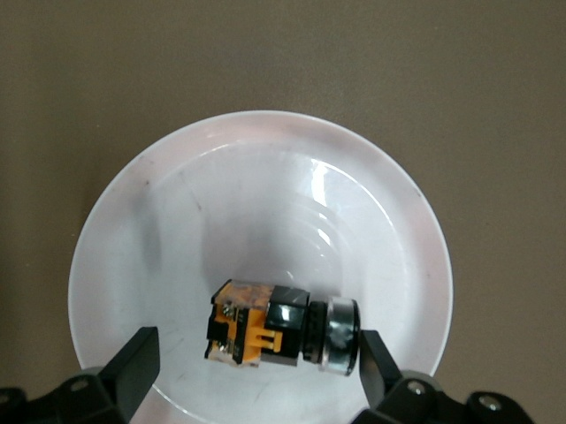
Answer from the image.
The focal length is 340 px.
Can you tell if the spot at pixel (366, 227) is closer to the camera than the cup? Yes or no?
not in the image

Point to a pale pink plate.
(265, 194)

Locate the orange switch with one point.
(283, 331)

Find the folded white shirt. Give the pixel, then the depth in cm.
not visible

